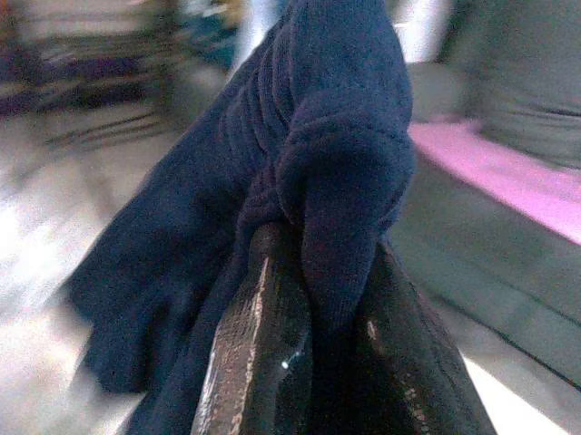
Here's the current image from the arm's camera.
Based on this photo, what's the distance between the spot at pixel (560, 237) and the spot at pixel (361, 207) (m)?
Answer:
0.935
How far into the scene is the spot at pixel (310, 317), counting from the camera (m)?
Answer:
0.063
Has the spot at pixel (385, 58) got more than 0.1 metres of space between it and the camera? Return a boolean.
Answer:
False
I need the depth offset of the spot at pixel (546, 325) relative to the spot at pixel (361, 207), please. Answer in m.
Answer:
0.831
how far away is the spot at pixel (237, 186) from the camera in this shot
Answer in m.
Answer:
0.113
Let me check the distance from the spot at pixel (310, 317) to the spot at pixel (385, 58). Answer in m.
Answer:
0.057
